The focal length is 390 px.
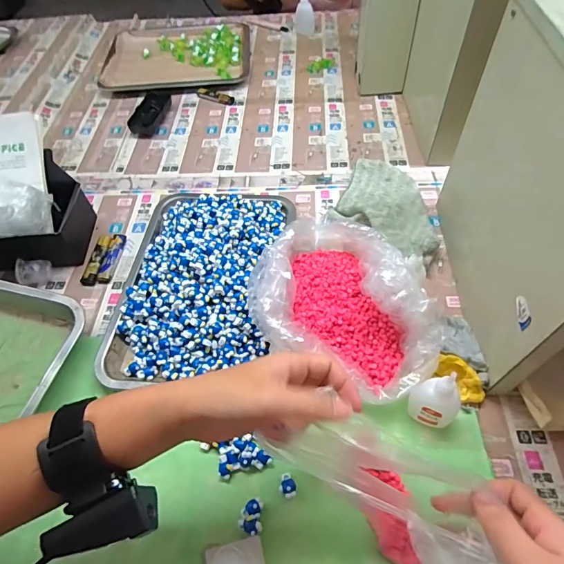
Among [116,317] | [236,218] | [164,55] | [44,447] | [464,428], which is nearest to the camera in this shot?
[44,447]

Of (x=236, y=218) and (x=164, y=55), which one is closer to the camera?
(x=236, y=218)

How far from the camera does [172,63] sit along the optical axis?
2.859 feet

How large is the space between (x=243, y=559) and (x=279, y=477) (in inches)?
2.85

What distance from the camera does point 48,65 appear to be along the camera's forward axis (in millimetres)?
891

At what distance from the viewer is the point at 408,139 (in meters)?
0.67

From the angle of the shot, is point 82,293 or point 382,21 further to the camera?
point 382,21

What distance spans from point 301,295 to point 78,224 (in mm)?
361

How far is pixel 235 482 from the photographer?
38.6 cm

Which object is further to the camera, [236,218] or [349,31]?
[349,31]

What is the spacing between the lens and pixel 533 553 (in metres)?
0.25

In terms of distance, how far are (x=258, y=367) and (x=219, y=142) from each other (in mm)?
529

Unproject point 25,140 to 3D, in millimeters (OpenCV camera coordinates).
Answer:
(-367, -202, 559)

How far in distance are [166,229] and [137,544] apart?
1.245 ft

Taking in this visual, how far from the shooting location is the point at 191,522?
36.9cm

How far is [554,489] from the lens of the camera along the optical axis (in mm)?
365

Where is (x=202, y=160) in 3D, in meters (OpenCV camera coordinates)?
(-0.141, -0.215, 0.688)

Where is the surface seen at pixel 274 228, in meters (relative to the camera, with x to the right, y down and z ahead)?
(-0.011, -0.075, 0.550)

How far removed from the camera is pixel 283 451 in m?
0.31

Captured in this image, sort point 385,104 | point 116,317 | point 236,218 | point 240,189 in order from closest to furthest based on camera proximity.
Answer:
point 116,317, point 236,218, point 240,189, point 385,104

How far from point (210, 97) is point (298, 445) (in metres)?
0.71

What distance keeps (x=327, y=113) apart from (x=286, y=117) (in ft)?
0.26

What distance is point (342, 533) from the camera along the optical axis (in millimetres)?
351
